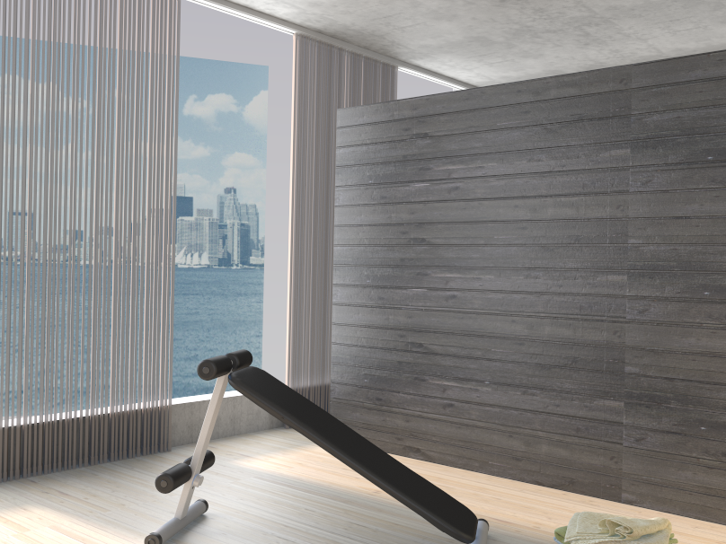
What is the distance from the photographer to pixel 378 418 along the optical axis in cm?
488

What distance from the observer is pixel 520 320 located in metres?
4.22

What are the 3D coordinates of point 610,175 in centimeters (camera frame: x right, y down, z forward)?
(122, -48, 389)

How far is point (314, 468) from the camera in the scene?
14.6 feet

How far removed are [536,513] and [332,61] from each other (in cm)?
352

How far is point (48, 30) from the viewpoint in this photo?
13.8 ft

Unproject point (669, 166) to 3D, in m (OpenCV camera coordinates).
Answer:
(1.44, -0.50, 3.70)

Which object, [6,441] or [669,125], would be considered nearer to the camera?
[669,125]

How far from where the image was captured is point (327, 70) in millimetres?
5759

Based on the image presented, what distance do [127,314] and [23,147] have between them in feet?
3.47

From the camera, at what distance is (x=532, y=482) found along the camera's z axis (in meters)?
4.16

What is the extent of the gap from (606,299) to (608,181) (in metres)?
0.58

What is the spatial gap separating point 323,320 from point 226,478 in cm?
175

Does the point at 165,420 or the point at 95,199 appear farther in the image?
the point at 165,420

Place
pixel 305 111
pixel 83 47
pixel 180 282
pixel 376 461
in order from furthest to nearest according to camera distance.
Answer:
pixel 180 282
pixel 305 111
pixel 83 47
pixel 376 461

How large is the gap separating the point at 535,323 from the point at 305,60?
2.59 metres

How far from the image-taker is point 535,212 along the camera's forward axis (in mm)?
4172

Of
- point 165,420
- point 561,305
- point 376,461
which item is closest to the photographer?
point 376,461

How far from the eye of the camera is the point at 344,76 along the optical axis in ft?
19.2

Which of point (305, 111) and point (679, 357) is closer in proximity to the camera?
point (679, 357)

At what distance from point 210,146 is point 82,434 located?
3046 centimetres

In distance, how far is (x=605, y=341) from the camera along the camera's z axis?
3899mm

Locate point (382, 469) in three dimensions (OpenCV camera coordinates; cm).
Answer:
(8, 77, 311)
